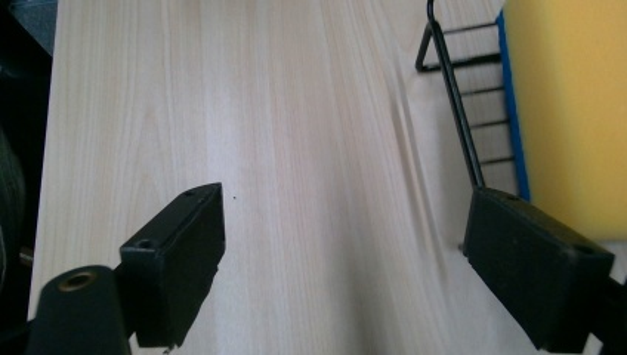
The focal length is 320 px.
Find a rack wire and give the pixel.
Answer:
[451, 95]

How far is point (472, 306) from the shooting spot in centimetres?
15.8

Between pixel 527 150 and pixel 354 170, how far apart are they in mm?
83

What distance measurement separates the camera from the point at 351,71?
0.653 feet

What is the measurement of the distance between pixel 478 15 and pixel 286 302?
20.7cm

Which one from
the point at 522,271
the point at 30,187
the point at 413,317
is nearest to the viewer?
the point at 522,271

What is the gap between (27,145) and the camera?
303mm

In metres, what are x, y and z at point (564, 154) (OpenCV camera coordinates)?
(0.089, -0.008, 0.113)

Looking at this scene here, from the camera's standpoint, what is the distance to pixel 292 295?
0.553ft

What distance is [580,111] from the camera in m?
0.111

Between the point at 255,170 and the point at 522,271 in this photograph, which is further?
the point at 255,170

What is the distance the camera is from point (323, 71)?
201 mm

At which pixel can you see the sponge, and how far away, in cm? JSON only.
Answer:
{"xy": [565, 111], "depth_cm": 11.4}

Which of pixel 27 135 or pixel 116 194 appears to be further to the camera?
pixel 27 135

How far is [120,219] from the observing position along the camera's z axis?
0.617 ft

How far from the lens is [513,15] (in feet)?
0.466

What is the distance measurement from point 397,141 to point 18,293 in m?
0.345

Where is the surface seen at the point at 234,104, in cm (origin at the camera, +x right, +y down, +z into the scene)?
(-4.9, -4.6, 20.1)

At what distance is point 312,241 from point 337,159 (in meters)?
0.049
